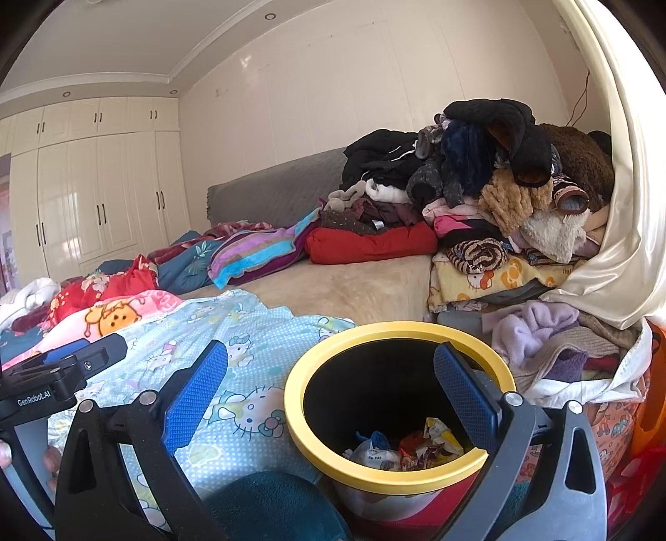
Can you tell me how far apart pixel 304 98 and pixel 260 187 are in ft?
2.822

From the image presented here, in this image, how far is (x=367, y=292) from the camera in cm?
65.8

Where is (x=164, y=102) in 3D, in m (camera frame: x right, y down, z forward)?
(-2.215, -2.268, 2.269)

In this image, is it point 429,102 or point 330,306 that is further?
point 429,102

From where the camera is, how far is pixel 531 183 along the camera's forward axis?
0.581 metres

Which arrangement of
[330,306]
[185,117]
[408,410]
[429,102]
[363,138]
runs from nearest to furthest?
[408,410] < [330,306] < [363,138] < [429,102] < [185,117]

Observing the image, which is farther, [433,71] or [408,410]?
[433,71]

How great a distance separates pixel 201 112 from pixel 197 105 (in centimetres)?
15.7

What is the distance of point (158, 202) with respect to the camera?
98.85 inches

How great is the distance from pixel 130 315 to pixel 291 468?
67.2 centimetres

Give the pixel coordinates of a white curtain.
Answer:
[624, 233]

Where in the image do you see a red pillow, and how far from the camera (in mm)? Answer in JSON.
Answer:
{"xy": [371, 244], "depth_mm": 949}

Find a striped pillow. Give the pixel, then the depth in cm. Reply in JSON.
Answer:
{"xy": [258, 250], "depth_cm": 97.6}

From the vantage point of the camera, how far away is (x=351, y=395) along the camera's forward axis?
0.376m

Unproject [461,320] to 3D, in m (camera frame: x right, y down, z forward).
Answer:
(0.456, 0.164, 0.798)

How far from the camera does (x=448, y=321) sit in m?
0.823

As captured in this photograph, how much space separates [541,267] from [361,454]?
80.0cm

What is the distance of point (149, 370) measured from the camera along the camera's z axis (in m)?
0.382

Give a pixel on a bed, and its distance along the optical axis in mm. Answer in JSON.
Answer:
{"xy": [354, 287], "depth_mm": 700}

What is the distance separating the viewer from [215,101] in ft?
7.181

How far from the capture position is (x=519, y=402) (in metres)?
0.061
